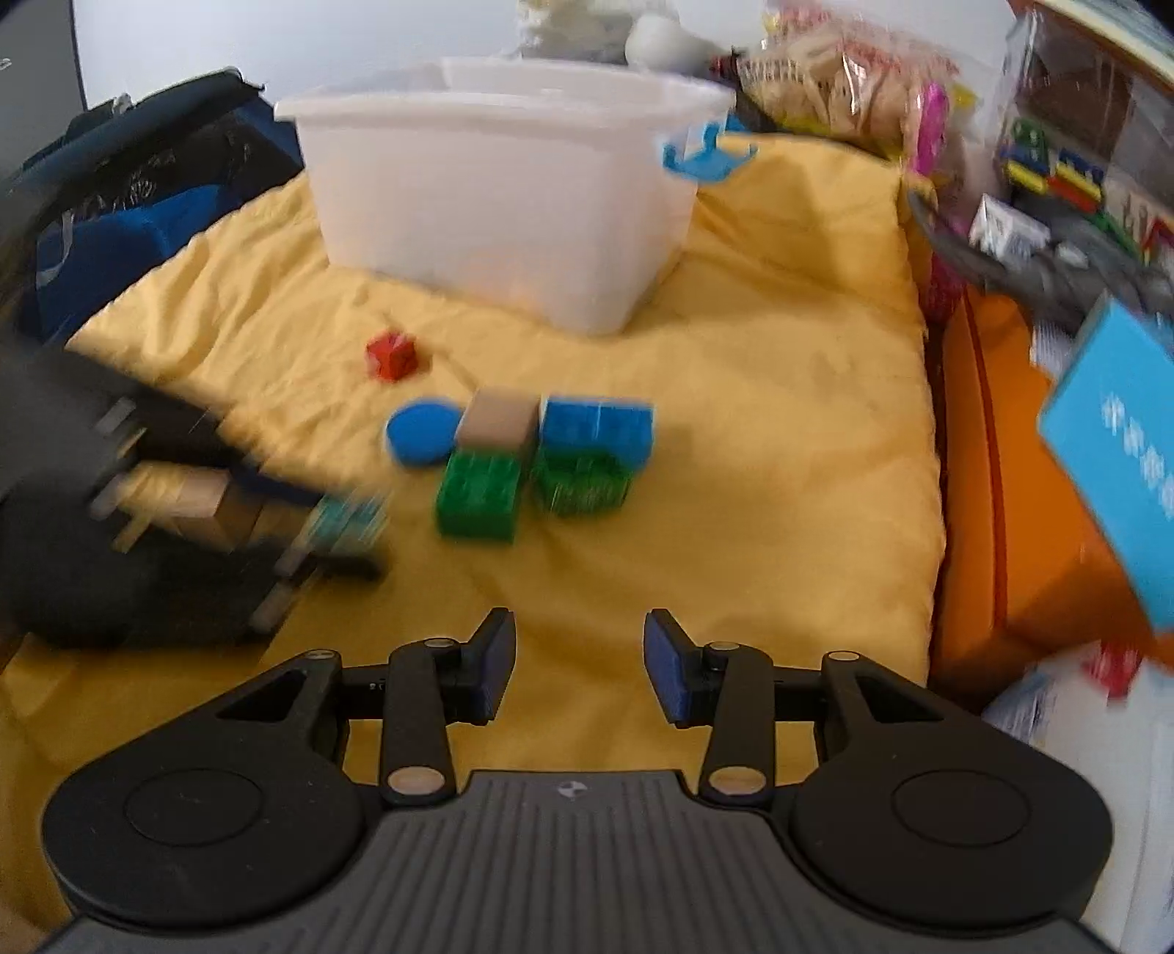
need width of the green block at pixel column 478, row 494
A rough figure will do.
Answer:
32 mm.
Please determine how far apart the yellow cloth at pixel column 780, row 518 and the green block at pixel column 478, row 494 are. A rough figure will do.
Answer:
130 mm.
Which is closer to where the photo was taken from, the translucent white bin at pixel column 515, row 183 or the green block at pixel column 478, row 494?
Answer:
The green block.
